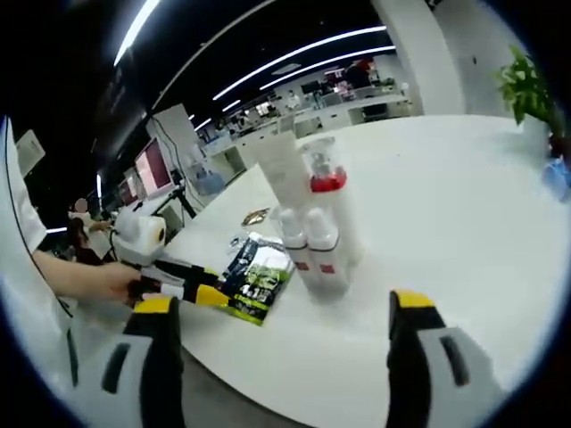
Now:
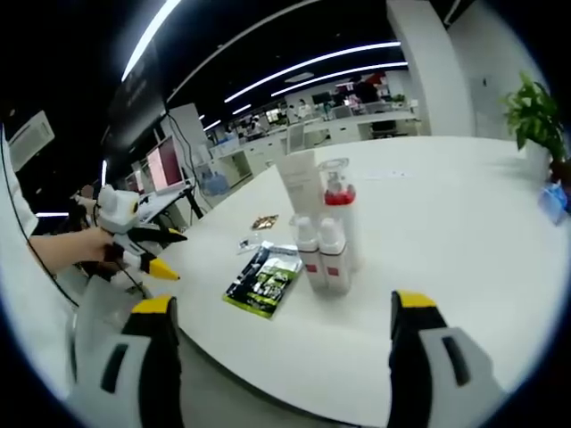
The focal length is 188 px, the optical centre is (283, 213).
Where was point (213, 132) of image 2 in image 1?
[205, 131]
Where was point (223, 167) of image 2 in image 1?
[216, 164]
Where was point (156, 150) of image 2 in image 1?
[143, 154]
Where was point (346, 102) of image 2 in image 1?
[335, 89]
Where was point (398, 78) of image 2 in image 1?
[386, 62]
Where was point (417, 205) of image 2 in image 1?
[417, 186]
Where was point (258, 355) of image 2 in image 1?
[251, 364]
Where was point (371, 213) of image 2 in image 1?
[368, 198]
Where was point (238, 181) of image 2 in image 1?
[233, 177]
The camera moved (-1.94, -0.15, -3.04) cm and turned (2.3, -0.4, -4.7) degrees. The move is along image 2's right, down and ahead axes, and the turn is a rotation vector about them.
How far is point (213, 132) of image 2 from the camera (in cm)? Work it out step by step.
In image 1: (205, 131)
Lens distortion: too large to triangulate
Depth ≈ 501.3 cm
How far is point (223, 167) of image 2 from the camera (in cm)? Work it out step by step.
In image 1: (216, 164)
Lens distortion: small
With the camera's turn undone = (216, 164) rotated by (-2.3, 0.4, 4.7) degrees = (222, 167)
Parallax in x = 222 − 223 = -1 px, too small to triangulate
Depth ≈ 366.8 cm
